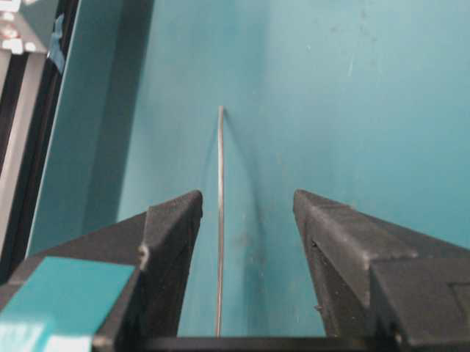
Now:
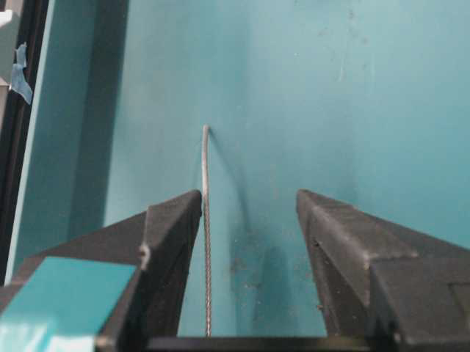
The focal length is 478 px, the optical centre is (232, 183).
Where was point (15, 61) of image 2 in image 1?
[53, 31]
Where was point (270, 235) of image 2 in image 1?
[276, 212]
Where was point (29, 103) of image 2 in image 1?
[61, 74]
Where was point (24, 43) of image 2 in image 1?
[62, 14]
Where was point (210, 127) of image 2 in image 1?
[225, 109]
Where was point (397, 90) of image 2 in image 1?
[401, 88]
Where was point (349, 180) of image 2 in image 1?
[351, 167]
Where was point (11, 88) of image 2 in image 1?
[49, 56]
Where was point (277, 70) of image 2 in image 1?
[292, 60]
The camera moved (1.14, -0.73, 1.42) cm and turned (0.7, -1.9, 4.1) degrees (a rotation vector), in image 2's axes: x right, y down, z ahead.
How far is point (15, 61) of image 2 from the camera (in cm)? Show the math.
In image 1: (53, 31)
Lens distortion: small
Corrected for the turn = (53, 31) rotated by (-0.7, 1.9, -4.1) degrees = (61, 52)
Disparity in x = 61 - 15 = 46 px
Pixels from centre = 61 - 232 = -171 px
Depth = (focal length × move right - pixels from centre × move ahead) / disparity = (478 × 1.14 - (-171) × 1.42) / 46 = (544.92 - (-242.82)) / 46 = 787.74 / 46 = 17.1 cm
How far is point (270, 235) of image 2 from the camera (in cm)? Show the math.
In image 1: (276, 212)
Lens distortion: small
Corrected for the turn = (276, 212) rotated by (-0.7, 1.9, -4.1) degrees = (294, 214)
Disparity in x = 294 - 270 = 24 px
Pixels from centre = 294 - 232 = 62 px
Depth = (focal length × move right - pixels from centre × move ahead) / disparity = (478 × 1.14 - 62 × 1.42) / 24 = (544.92 - 88.04) / 24 = 456.88 / 24 = 19.0 cm
